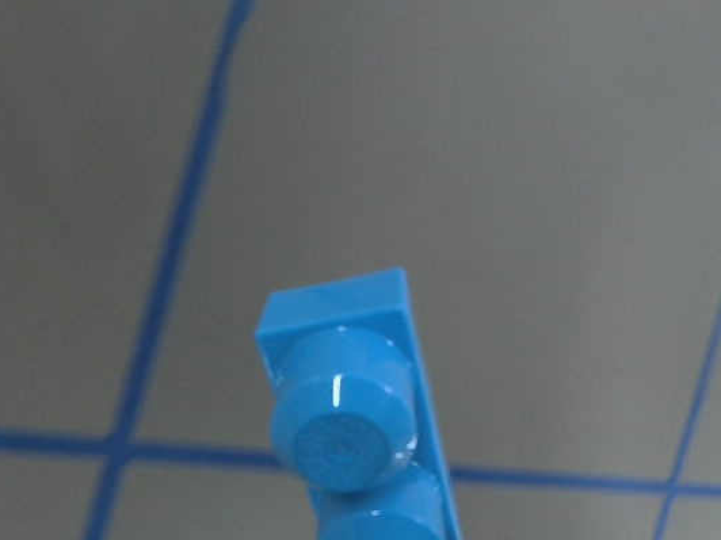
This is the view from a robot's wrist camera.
How far is it from point (292, 184) over to point (306, 192) (centimetres)? Digits only.
=> 1.0
what depth is point (591, 302) at
Give it in centimetres. Digits only.
=> 45.2
From this vantage point, how far off is point (634, 398) (centimetres)? Digits only.
=> 48.4
